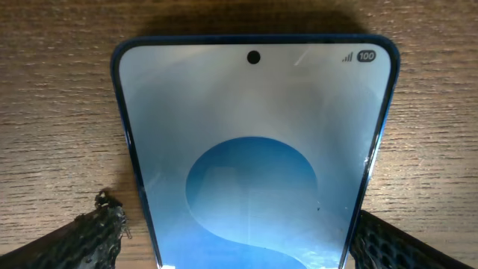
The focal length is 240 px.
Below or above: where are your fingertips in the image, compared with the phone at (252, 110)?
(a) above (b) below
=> (b)
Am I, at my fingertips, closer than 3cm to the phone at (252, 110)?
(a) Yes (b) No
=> (b)
